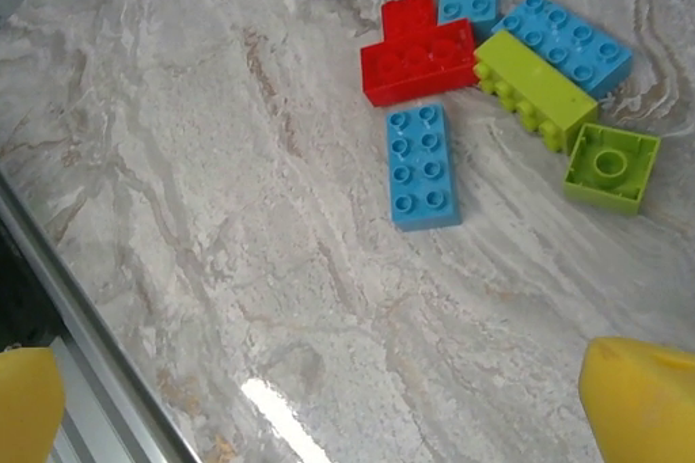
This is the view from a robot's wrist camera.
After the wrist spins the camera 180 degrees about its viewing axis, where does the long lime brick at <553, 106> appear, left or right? left
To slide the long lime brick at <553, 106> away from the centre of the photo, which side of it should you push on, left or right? left
